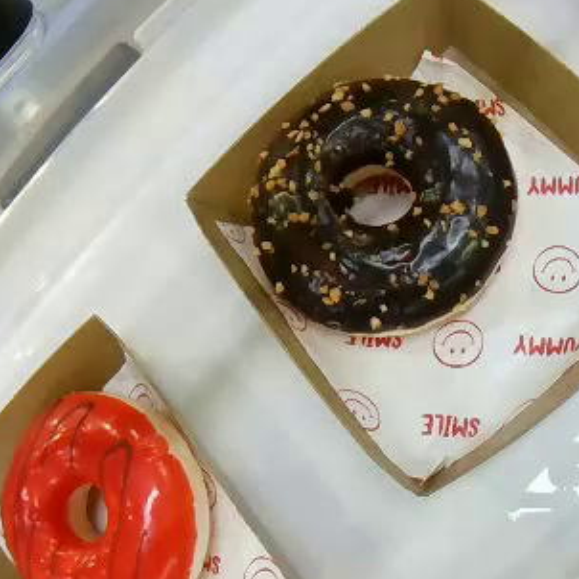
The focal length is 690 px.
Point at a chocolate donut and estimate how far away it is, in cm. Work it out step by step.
Pixel: (353, 275)
Endpoints: (253, 217), (515, 191)
Size in pixels = √((515 - 253)² + (217 - 191)²) = 263 px
True size ≈ 8.9 cm
Depth = focal length × true size / size in pixels = 690 × 8.9 / 263 = 23.3 cm
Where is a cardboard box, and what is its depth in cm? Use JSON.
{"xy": [440, 20], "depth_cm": 24.2}
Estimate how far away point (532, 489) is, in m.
0.23
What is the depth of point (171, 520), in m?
0.23
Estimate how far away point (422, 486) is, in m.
0.23
